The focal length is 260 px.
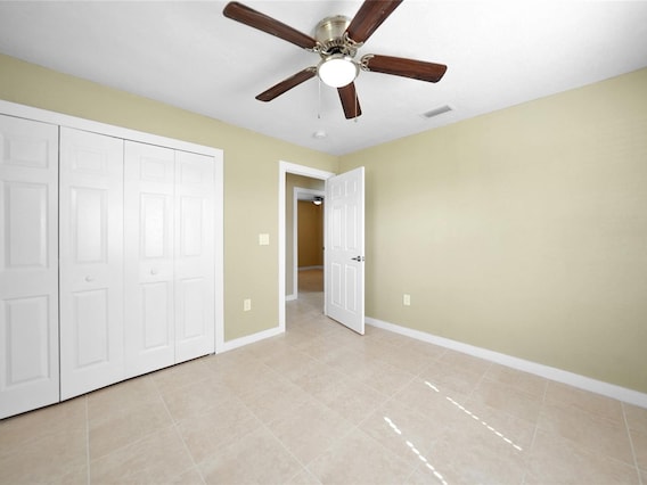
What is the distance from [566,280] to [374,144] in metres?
2.48

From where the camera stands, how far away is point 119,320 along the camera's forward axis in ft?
7.18

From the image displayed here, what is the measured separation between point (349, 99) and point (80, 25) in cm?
163

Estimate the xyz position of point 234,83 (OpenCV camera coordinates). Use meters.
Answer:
(-0.70, -1.26, 2.09)

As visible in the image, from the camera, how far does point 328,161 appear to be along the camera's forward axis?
388cm

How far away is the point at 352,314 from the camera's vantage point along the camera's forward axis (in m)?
3.37

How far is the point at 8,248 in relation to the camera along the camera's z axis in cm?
179

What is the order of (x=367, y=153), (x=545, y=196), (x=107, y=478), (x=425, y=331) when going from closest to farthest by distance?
(x=107, y=478) < (x=545, y=196) < (x=425, y=331) < (x=367, y=153)

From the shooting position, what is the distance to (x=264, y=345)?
294 cm

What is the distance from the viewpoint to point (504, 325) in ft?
8.13

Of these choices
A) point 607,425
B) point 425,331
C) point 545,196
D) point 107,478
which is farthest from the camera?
point 425,331

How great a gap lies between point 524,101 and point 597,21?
0.91 m

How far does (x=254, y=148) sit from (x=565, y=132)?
9.65 ft

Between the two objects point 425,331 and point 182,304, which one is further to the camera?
point 425,331

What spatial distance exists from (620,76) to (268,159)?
124 inches

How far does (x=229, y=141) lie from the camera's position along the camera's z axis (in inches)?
112

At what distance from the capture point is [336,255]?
3.68 metres

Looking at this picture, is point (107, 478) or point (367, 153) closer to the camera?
point (107, 478)

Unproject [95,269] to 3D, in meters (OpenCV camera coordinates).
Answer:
(-1.78, 0.21, 2.08)

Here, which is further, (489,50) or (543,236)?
(543,236)

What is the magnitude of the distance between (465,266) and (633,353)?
4.22 ft

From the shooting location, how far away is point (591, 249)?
6.69ft

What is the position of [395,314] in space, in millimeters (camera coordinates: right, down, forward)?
(927, 922, 3331)
